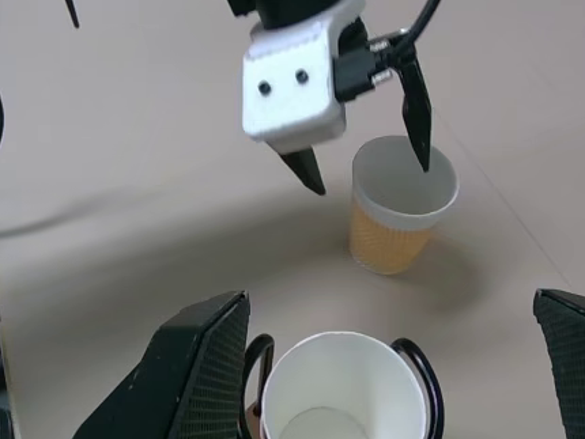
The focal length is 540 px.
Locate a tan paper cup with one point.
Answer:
(397, 212)

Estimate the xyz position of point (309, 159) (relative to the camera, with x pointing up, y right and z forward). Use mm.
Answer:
(39, 12, 361)

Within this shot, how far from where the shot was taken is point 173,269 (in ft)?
1.304

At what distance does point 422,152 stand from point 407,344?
149 millimetres

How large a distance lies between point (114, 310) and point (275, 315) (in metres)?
0.110

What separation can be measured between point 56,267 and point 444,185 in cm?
27.6

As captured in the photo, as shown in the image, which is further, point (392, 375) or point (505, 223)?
point (505, 223)

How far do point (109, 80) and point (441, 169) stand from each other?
1.038 ft

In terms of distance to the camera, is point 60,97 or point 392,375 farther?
point 60,97

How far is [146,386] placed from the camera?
69 mm

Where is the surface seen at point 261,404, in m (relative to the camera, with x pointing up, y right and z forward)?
(-0.082, -0.014, 0.236)

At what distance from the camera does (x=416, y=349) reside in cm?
23.4

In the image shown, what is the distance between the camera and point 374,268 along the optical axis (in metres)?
0.405

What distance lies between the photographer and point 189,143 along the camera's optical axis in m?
0.471

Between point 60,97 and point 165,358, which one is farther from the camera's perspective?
point 60,97

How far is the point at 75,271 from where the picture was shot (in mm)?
392

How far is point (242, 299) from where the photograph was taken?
0.101 metres

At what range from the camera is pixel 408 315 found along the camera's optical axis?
0.387 m
